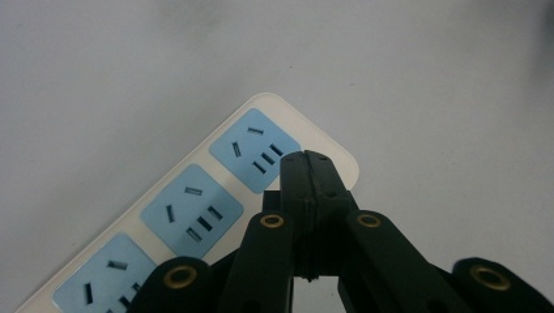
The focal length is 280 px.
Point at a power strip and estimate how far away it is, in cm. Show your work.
Position in the image: (187, 218)
Edges: (48, 280), (321, 132)
Span in pixels = √((321 - 48)² + (280 - 132)²) = 311 px
True span ≈ 13.7 cm
Depth = focal length × true span / span in pixels = 280 × 13.7 / 311 = 12.3 cm
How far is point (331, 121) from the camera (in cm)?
18.6
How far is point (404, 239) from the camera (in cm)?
6.0
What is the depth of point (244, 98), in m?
0.18
